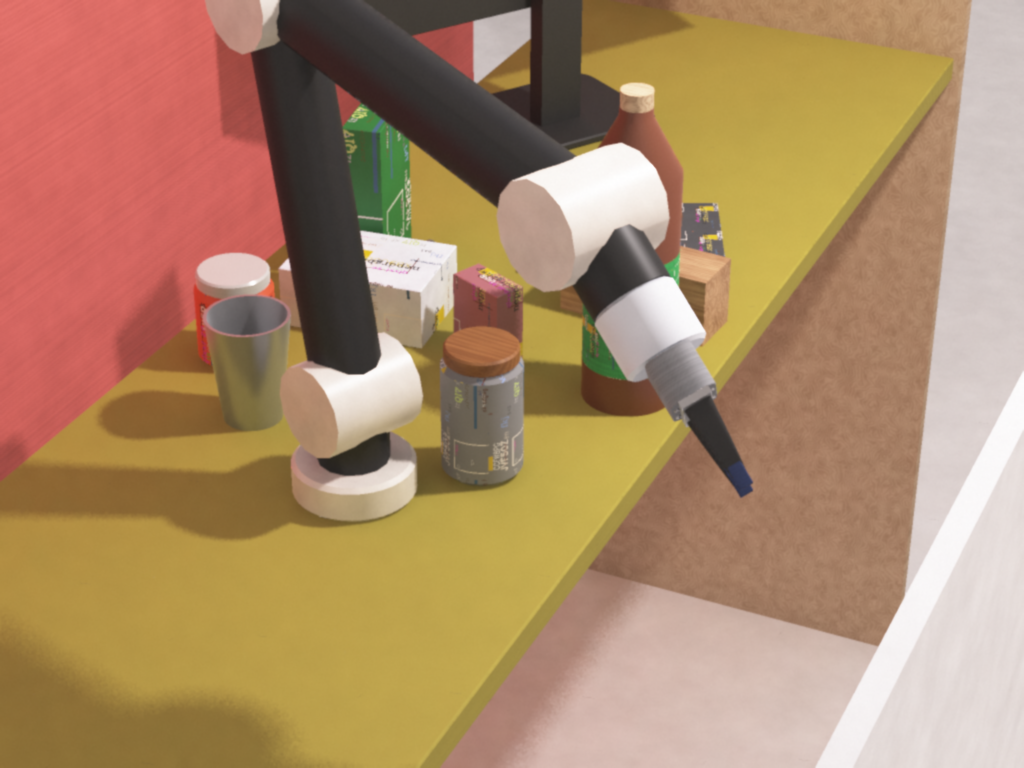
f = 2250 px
How much distance separates the camera from the cup at column 249, row 358, in cm? Digits only.
Answer:
203
Please compute the straight-line distance between point column 500, row 374 and the box at column 487, row 301. Answer in cm. Digits only.
Answer:
22
I'm wondering how far point column 649, row 408 is from the cup at column 249, row 358. Answer in cm. Digits only.
Answer:
38
